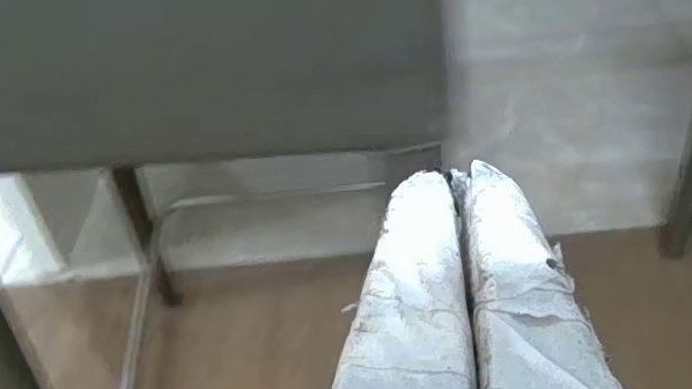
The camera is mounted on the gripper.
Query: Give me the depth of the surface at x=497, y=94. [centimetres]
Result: 140.9 centimetres
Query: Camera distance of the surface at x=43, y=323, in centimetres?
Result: 107.6 centimetres
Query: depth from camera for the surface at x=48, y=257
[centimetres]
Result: 114.1 centimetres
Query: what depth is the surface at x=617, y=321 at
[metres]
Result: 0.966 metres
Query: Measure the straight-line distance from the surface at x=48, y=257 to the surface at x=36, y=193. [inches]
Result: 4.3 inches
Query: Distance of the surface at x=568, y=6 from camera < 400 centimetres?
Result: Yep
